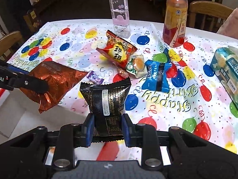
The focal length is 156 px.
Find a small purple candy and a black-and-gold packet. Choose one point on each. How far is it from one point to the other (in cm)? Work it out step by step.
Small purple candy: pixel (94, 77), depth ~ 40.5 cm
Black-and-gold packet: pixel (106, 101), depth ~ 14.2 cm
Difference across the image ~ 4.1 cm
Depth difference = 40.5 - 14.2 = 26.3 cm
Distance = sqrt(difference across the image**2 + depth difference**2) = sqrt(4.1**2 + 26.3**2) = 26.6 cm
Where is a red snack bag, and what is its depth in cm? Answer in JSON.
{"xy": [117, 49], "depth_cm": 39.6}
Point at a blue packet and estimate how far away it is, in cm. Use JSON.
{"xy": [157, 74], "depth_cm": 36.2}
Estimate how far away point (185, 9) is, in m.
0.35
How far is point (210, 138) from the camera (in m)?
0.26
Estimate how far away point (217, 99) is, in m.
0.32
